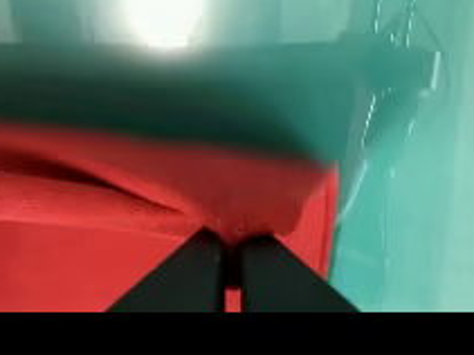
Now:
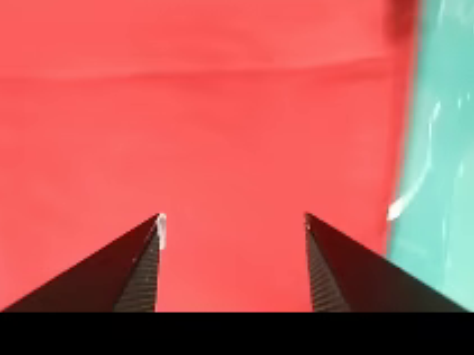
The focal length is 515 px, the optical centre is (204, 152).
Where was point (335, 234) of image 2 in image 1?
on the gripper
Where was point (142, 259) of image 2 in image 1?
on the gripper
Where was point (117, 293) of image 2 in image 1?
on the gripper
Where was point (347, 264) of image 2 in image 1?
on the gripper
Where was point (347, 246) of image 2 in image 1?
on the gripper
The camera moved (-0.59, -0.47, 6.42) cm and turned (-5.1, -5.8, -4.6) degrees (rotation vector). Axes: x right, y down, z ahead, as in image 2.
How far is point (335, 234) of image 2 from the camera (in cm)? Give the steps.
Same point in image 1: it moves with the camera, so can't triangulate
Depth by eye: about 15.2 cm
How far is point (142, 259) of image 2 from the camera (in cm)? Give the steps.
Same point in image 1: it moves with the camera, so can't triangulate
Depth by eye: about 13.6 cm
